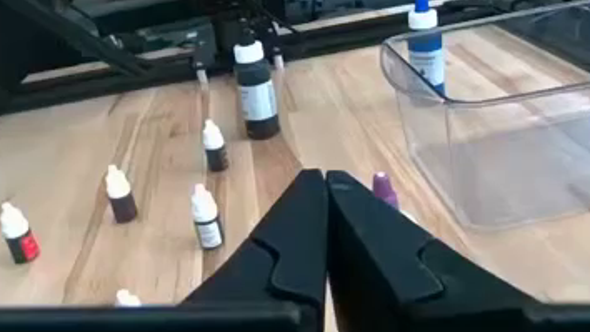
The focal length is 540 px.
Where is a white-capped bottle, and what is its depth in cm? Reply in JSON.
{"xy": [204, 206], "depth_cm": 38.4}
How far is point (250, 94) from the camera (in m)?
0.53
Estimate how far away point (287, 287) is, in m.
0.06
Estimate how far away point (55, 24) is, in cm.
72.7
